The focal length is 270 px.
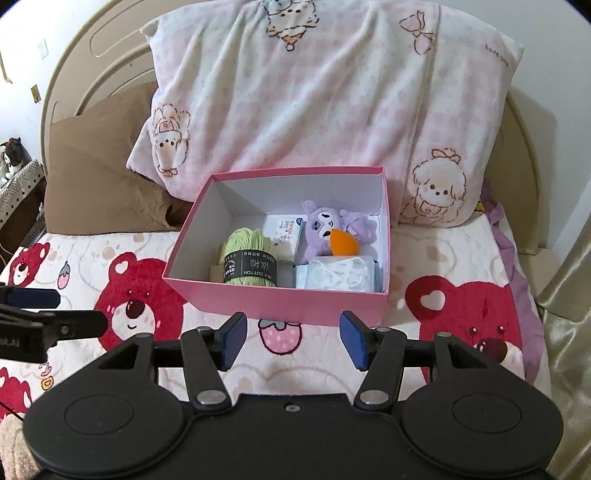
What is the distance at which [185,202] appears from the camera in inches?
20.86

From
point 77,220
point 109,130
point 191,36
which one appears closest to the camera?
point 191,36

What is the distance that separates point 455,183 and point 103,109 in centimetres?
77.0

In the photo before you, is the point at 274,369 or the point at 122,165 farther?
the point at 122,165

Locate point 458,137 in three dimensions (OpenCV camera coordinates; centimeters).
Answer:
(24.6, -17.1, 32.8)

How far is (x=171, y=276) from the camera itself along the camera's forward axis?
351mm

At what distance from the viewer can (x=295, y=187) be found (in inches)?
17.04

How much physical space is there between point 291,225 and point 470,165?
306 millimetres

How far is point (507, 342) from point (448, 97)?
1.160 feet

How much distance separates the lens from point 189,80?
0.365 metres

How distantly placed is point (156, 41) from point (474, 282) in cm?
66.9

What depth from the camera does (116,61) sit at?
453mm

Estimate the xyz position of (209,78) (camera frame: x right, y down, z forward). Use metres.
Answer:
(-0.131, -0.276, 0.358)

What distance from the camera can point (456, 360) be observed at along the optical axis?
75mm

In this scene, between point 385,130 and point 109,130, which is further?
point 109,130

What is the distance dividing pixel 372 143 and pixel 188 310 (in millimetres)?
388

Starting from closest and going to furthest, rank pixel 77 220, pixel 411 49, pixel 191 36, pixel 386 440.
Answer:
pixel 386 440
pixel 411 49
pixel 191 36
pixel 77 220

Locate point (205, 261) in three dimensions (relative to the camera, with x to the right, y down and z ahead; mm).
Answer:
(-141, 13, 429)

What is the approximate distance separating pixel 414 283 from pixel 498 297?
13.7 centimetres

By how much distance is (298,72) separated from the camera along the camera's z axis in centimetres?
34.6

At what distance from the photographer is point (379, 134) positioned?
365 mm

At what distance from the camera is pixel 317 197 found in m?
0.439

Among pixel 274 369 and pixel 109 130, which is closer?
pixel 274 369
